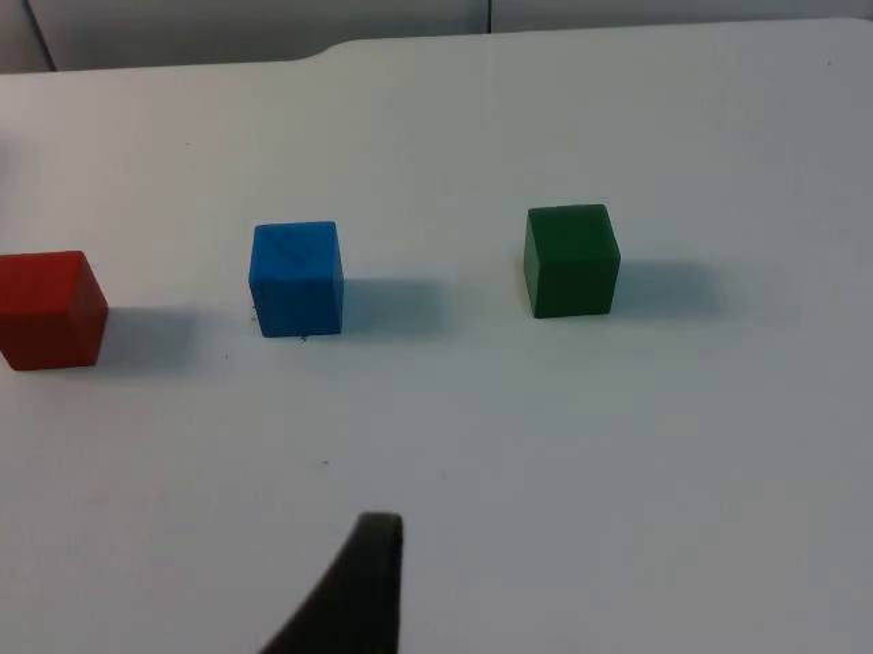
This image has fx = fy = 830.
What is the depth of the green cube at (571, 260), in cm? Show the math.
Real size: about 6.8 cm
Edge pixels: (568, 206), (575, 314)
Size in pixels = sqrt((575 - 568)^2 + (314 - 206)^2) = 108 px
Distance from the camera = focal length * real size / size in pixels = 830 * 6.8 / 108 = 52.3 cm
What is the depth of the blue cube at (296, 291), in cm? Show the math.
Real size: about 6.8 cm
Edge pixels: (293, 223), (299, 335)
Size in pixels = sqrt((299 - 293)^2 + (335 - 223)^2) = 112 px
Distance from the camera = focal length * real size / size in pixels = 830 * 6.8 / 112 = 50.4 cm
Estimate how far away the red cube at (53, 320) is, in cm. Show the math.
Real size: about 6.8 cm
Edge pixels: (53, 252), (53, 367)
Size in pixels = 367 - 252 = 115 px
Distance from the camera = focal length * real size / size in pixels = 830 * 6.8 / 115 = 49.1 cm
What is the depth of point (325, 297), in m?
0.493
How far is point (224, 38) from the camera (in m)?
0.776
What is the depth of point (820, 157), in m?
0.622
